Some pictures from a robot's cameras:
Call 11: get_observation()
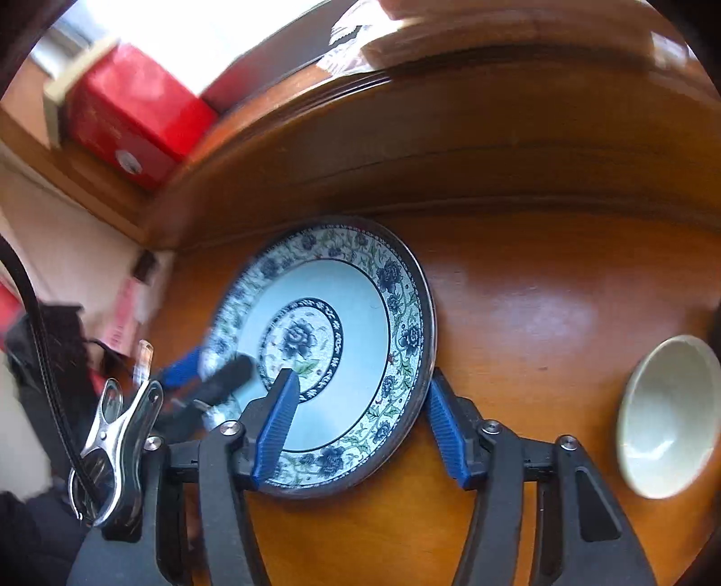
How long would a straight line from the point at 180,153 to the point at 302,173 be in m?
0.203 m

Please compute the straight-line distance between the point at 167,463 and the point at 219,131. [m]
0.287 m

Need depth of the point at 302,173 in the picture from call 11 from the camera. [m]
0.176 m

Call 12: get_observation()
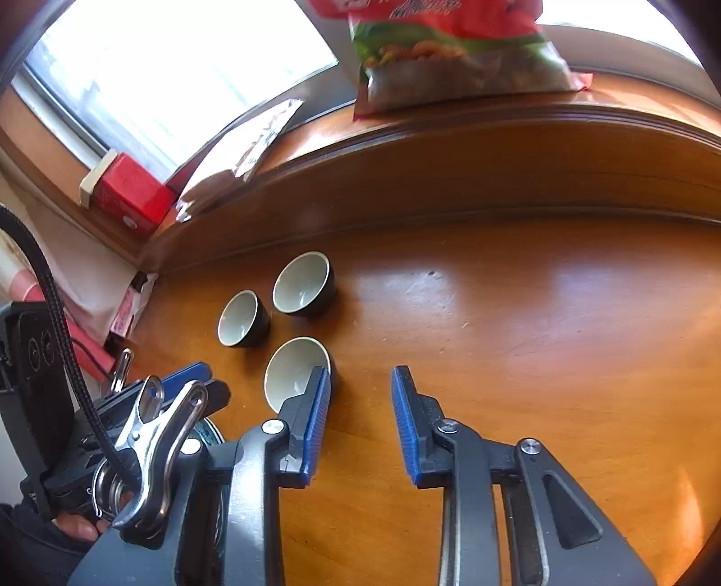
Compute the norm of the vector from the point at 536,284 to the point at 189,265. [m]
0.562 m

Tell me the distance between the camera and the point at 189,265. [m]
0.478 m

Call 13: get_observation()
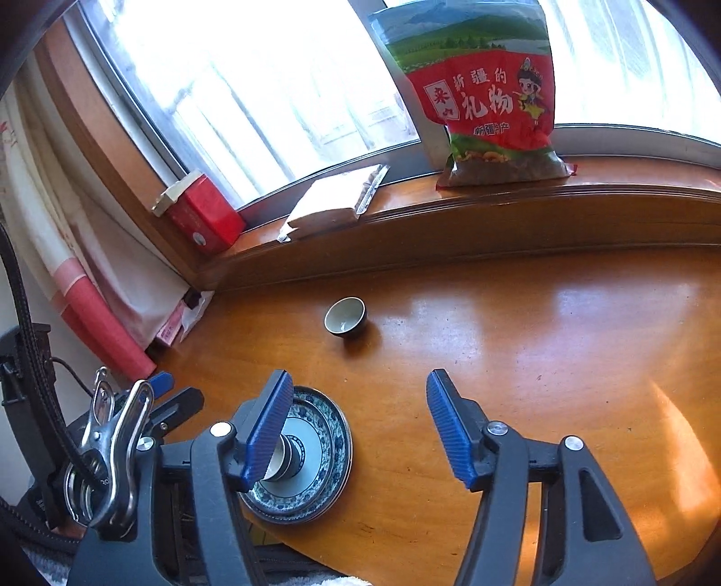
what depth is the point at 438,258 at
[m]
0.397 m

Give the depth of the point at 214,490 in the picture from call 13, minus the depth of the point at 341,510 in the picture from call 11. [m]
-0.076 m

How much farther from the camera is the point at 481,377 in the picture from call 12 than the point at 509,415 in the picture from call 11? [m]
0.053 m

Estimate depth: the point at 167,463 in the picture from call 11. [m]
0.060 m

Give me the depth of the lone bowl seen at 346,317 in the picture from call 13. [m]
0.397 m

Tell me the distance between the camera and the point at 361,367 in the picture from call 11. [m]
0.148 m

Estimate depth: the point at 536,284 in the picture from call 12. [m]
0.170 m

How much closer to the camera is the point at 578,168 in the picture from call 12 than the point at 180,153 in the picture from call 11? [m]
0.104 m

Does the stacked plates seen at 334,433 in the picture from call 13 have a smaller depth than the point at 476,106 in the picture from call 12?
no

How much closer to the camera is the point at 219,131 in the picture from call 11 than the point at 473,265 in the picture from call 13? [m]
0.150 m

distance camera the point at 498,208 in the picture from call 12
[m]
0.204 m

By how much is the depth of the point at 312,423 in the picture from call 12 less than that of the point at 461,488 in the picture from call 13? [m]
0.117 m

